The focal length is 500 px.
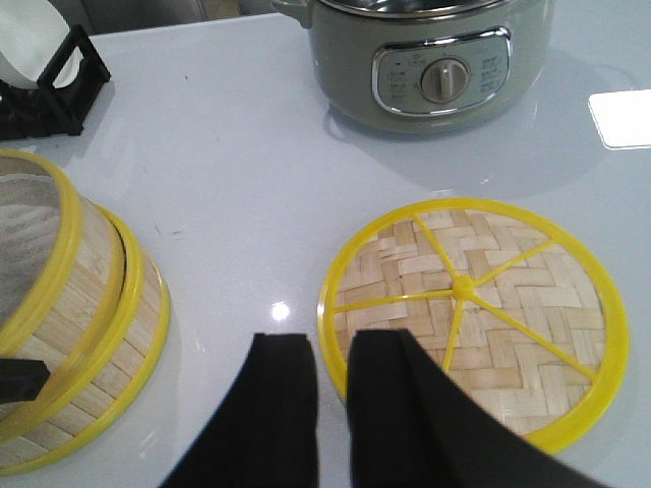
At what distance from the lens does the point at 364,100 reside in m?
0.487

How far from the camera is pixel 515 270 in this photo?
0.374 meters

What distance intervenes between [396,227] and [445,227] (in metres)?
0.041

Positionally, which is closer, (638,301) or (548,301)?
(548,301)

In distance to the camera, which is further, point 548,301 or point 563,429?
point 548,301

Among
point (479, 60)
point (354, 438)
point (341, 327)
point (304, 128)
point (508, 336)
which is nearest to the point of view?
point (354, 438)

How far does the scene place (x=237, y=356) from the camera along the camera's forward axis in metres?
0.404

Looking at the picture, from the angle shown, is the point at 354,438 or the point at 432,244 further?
the point at 432,244

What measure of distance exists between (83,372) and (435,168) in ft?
1.159

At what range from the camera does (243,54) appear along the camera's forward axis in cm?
67.9

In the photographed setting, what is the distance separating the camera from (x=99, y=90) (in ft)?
2.201

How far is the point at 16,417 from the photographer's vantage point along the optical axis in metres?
0.323

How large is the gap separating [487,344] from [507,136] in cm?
25.1

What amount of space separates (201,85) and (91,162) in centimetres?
16.8

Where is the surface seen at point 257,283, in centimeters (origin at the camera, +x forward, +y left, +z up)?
(44.6, 5.7, -4.5)

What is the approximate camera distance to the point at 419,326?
35.8 centimetres

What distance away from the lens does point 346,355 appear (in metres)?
0.369

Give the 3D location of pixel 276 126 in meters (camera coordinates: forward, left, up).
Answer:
(0.576, 0.053, 0.122)

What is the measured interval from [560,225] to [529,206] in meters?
0.031

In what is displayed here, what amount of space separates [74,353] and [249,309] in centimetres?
14.0

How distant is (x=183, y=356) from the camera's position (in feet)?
1.349

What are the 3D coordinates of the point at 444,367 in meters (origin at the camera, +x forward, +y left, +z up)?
(0.338, -0.082, -0.091)

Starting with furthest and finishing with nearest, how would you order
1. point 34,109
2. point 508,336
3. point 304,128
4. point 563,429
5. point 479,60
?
1. point 34,109
2. point 304,128
3. point 479,60
4. point 508,336
5. point 563,429
